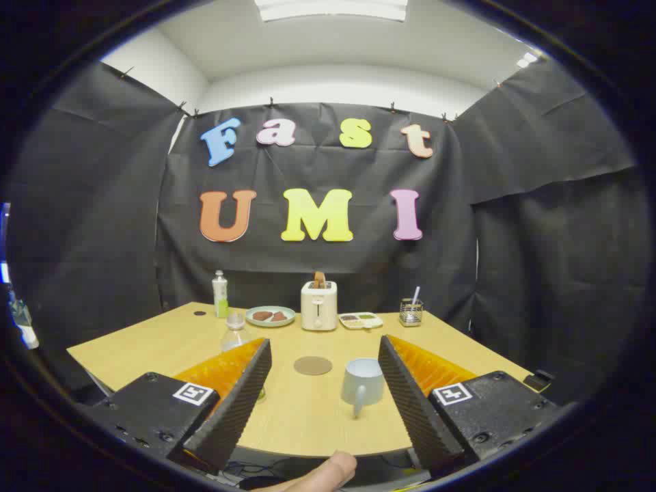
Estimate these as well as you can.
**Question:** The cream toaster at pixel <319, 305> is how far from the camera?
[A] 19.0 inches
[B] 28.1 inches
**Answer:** [B] 28.1 inches

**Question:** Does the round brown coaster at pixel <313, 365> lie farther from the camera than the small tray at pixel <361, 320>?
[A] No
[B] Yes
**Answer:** [A] No

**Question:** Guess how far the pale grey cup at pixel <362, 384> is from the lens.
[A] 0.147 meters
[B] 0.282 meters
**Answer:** [B] 0.282 meters

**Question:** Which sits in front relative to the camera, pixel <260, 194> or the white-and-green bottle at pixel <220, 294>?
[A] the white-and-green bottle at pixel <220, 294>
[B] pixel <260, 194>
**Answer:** [A] the white-and-green bottle at pixel <220, 294>

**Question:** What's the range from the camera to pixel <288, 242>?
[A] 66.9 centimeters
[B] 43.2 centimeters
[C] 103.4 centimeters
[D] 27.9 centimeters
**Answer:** [C] 103.4 centimeters

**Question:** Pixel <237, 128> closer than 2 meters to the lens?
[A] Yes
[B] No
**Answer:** [A] Yes

